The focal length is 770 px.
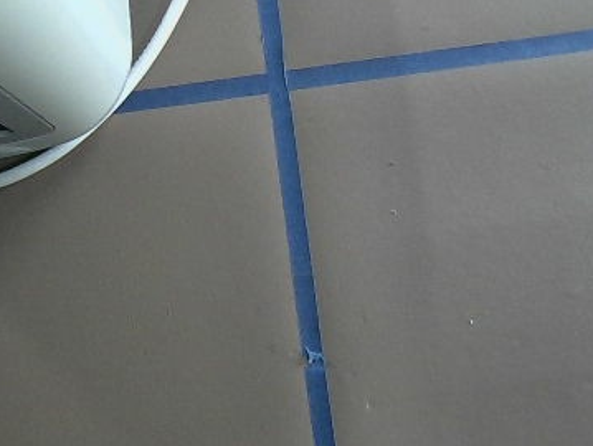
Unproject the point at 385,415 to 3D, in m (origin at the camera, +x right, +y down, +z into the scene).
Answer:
(0.042, 0.091, 0.361)

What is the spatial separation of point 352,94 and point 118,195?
12.2cm

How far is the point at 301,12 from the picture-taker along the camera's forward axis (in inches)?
14.86

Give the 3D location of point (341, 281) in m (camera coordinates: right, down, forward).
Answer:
(0.021, 0.028, 0.366)

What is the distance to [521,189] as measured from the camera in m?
0.373

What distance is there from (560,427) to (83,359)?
8.98 inches

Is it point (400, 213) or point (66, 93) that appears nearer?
point (66, 93)

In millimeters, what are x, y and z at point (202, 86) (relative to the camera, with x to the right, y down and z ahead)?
(-45, -65, 373)

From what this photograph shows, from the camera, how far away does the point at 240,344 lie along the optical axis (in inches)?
14.23

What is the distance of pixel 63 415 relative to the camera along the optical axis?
0.355 m

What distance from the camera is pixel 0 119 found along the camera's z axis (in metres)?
0.285

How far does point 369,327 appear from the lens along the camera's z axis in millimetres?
364

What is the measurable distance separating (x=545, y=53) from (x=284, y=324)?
0.588 feet

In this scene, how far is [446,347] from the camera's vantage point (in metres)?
0.365

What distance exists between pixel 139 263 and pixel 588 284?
21.3cm

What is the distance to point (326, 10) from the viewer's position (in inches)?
14.88

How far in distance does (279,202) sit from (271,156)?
2.2cm

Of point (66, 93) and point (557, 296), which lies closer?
point (66, 93)

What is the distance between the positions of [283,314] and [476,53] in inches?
6.10

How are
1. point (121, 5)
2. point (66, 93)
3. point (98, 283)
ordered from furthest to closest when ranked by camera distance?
point (98, 283), point (121, 5), point (66, 93)

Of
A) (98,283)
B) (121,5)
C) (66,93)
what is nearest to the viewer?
(66,93)

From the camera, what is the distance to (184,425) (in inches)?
14.05
